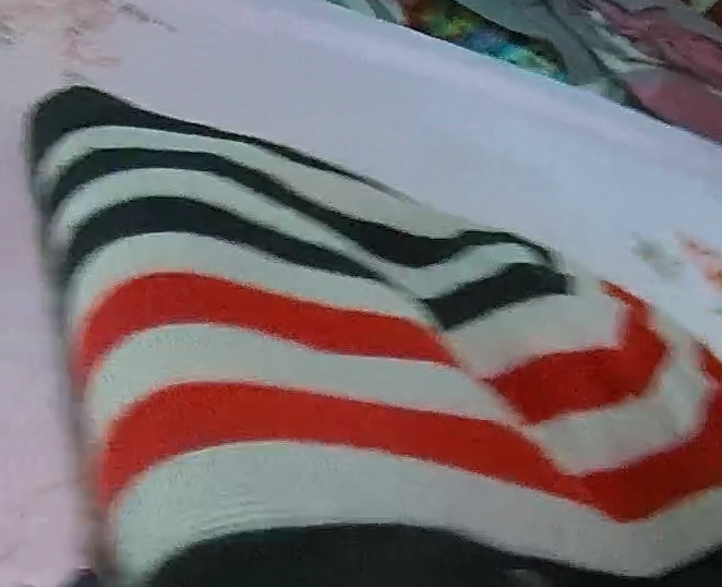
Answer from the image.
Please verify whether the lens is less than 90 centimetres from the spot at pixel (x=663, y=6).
no
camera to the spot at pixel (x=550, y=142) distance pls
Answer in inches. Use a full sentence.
The estimated depth of the spot at pixel (x=550, y=142) from the camera is 19.9 inches.
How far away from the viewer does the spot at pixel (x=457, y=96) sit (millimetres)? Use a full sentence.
From where the picture was taken, the spot at pixel (x=457, y=96) is about 490 millimetres away.
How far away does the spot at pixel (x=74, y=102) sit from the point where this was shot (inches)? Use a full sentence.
The spot at pixel (x=74, y=102) sits 10.7 inches from the camera.
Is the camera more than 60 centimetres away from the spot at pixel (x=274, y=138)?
no
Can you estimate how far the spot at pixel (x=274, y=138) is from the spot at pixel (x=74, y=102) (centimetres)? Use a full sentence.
Between the spot at pixel (x=74, y=102) and the spot at pixel (x=274, y=138), the distance is 10.1 centimetres.
